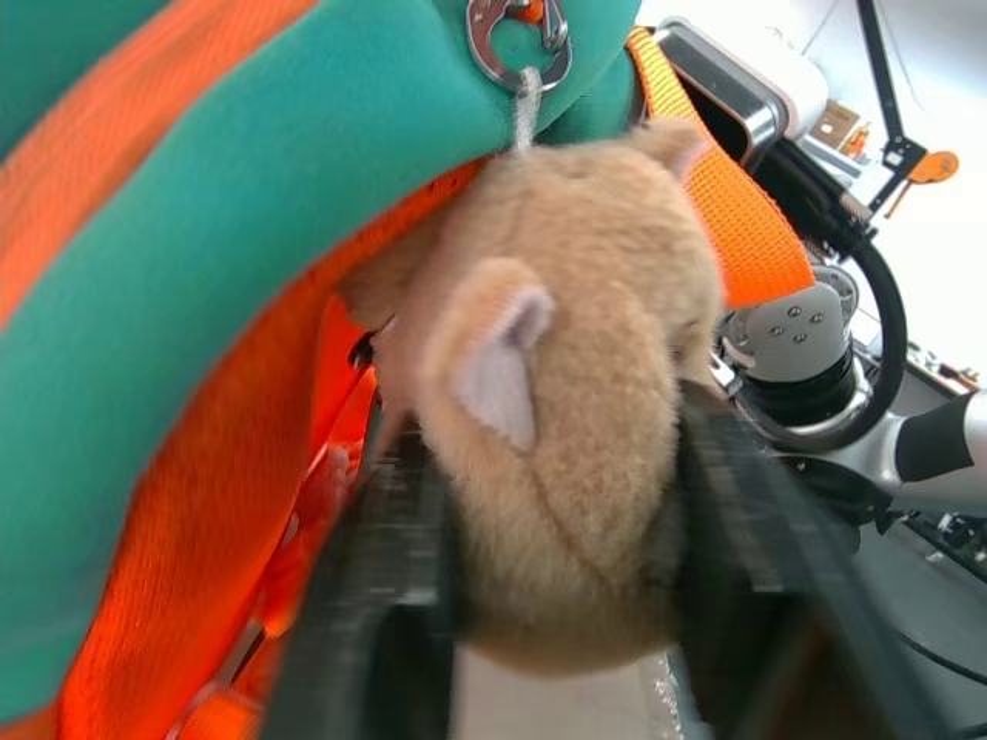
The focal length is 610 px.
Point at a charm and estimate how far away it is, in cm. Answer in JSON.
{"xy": [571, 418], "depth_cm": 6.6}
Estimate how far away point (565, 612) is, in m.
0.07
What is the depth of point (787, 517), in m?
0.06
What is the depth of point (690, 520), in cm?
6.6
